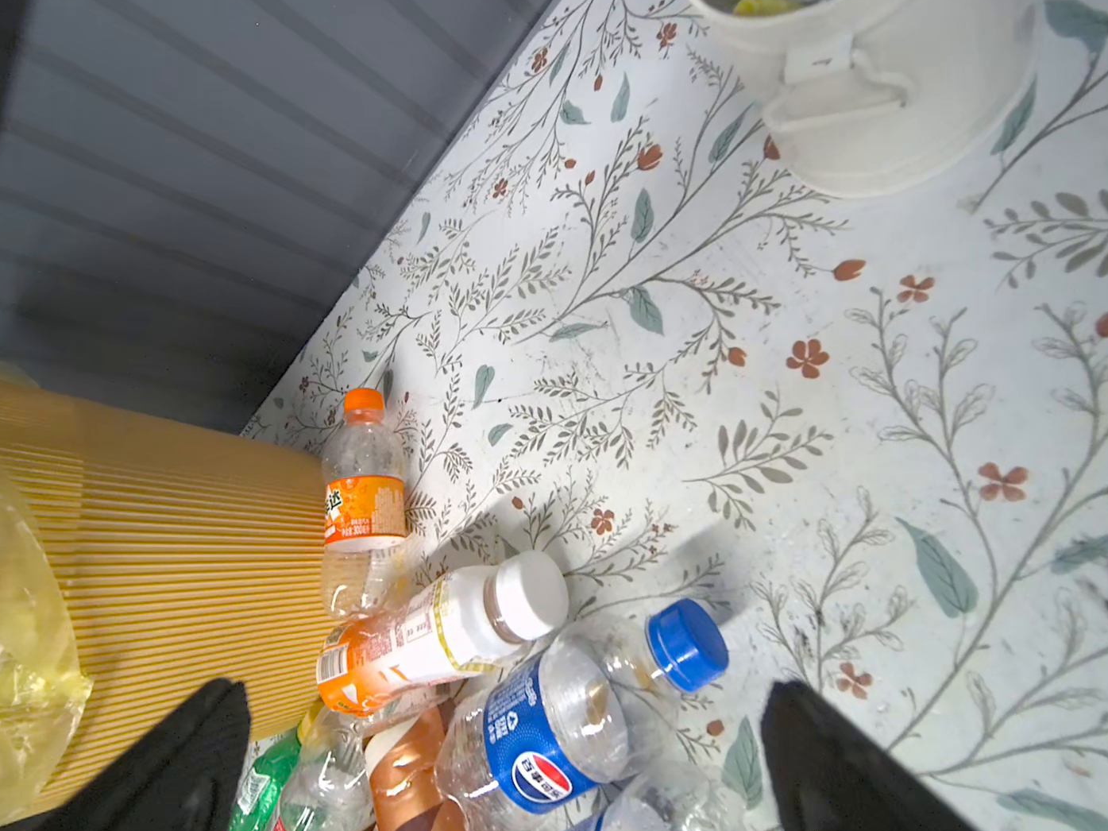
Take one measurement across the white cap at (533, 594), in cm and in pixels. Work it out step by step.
Actual size ≈ 3.8 cm
Edges: (497, 607), (564, 584)
Size in the image = sqrt((564 - 497)^2 + (607 - 584)^2) = 71 px
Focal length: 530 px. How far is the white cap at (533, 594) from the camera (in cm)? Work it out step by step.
Depth = focal length * actual size / size in the image = 530 * 3.8 / 71 = 28.4 cm
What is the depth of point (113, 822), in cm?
6.7
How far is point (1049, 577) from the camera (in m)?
0.18
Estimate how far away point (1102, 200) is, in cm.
18.5
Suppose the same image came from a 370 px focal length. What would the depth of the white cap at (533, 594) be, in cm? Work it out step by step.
Depth = focal length * actual size / size in the image = 370 * 3.8 / 71 = 19.8 cm
